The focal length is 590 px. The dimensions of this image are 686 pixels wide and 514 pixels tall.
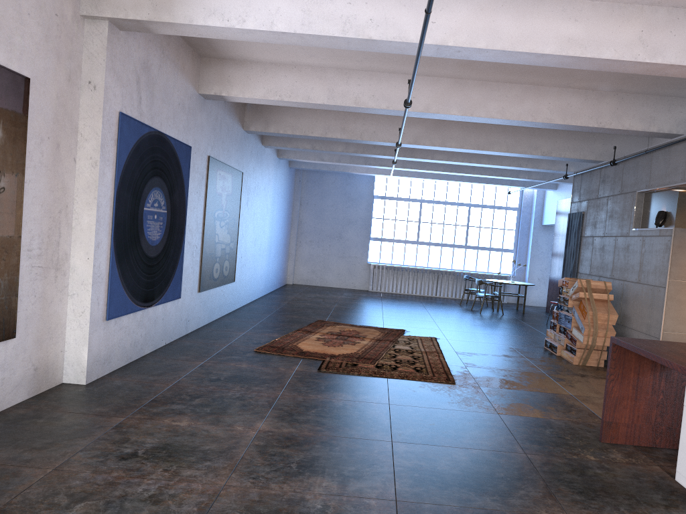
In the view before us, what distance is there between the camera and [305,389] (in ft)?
20.6

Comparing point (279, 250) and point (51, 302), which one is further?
point (279, 250)

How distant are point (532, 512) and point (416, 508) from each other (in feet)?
2.47

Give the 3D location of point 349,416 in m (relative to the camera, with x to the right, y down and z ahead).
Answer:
(-0.17, 1.35, 5.46)

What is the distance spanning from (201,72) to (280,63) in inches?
44.3

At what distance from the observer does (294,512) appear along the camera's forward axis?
3499 millimetres

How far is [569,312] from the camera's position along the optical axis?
9624 millimetres

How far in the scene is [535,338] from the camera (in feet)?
37.6

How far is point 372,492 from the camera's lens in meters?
3.88

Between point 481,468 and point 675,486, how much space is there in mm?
1452

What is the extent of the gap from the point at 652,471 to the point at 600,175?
7112 mm

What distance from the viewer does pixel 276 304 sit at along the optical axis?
13234 mm

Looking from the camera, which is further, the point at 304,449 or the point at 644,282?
the point at 644,282

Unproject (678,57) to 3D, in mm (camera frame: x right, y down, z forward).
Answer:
(2818, -1937, 5395)

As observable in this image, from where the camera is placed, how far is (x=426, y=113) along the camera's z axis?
329 inches

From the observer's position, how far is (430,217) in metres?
18.7

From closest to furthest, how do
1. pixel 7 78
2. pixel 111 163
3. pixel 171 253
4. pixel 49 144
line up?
pixel 7 78
pixel 49 144
pixel 111 163
pixel 171 253

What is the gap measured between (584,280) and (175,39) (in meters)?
6.69

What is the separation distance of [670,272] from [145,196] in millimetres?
6726

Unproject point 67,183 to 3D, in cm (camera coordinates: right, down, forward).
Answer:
(-279, -80, 550)

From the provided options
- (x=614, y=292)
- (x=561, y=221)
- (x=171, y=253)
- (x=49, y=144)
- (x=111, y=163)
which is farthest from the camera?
(x=561, y=221)

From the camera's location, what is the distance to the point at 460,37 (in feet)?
17.8

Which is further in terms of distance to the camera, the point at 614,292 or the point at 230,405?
the point at 614,292
